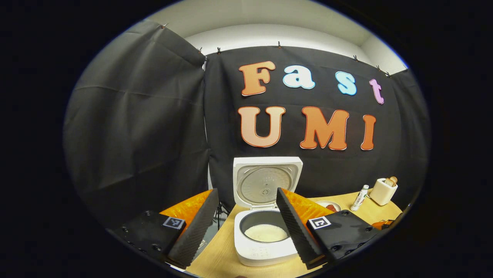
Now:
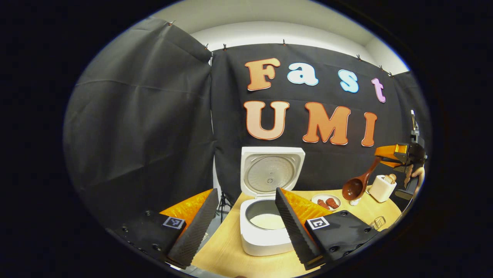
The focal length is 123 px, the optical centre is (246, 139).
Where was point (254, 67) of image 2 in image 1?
[249, 71]
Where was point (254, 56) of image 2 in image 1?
[248, 60]
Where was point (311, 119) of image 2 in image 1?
[308, 125]
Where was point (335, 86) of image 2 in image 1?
[333, 89]
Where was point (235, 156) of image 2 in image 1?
[229, 166]
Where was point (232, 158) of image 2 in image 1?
[227, 167]
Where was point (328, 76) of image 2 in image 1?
[325, 79]
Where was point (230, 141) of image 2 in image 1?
[224, 149]
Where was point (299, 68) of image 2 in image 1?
[295, 71]
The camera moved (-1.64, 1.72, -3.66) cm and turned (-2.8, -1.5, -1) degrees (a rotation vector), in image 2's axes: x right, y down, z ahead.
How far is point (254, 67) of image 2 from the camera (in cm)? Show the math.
In image 1: (249, 71)
Lens distortion: too large to triangulate
Depth by eye ≈ 83.7 cm
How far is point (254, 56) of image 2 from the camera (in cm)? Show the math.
In image 1: (248, 60)
Lens distortion: too large to triangulate
Depth by eye ≈ 82.4 cm
